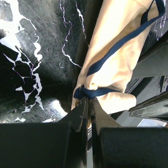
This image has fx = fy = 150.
### need to line the fingers up with the beige underwear near 114,60, which way, left or right?
right

